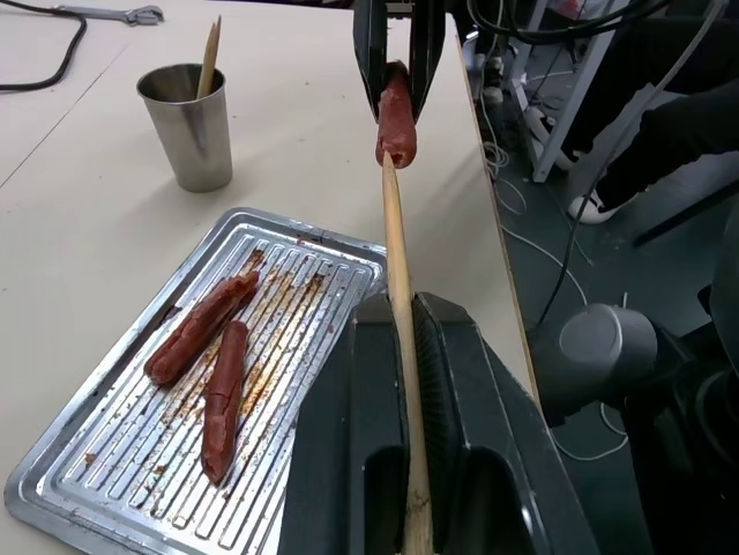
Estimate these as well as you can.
<question>What depth does the camera see the point at (196, 516) at?</question>
<answer>0.213 meters</answer>
<question>What depth does the camera see the grey metal cup located at (187, 128) at?</question>
<answer>0.339 meters</answer>
<question>What depth does the camera see the point at (403, 487) at?</question>
<answer>0.062 meters</answer>
<question>What depth does the camera see the point at (199, 412) at?</question>
<answer>0.248 meters</answer>
<question>What depth does the camera see the point at (98, 49) at?</question>
<answer>0.542 meters</answer>
